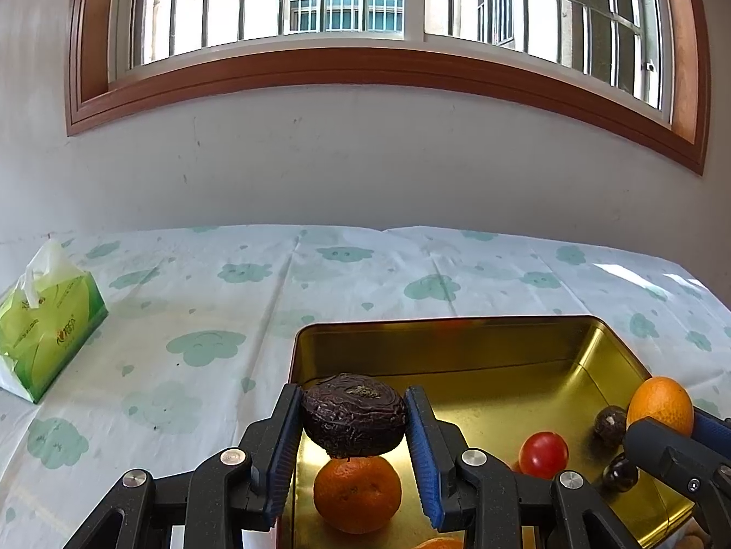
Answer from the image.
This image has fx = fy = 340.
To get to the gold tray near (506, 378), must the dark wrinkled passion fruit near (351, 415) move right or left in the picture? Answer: right
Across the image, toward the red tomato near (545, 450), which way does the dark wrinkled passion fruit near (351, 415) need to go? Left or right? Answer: right
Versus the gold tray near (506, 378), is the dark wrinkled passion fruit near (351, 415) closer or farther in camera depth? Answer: closer
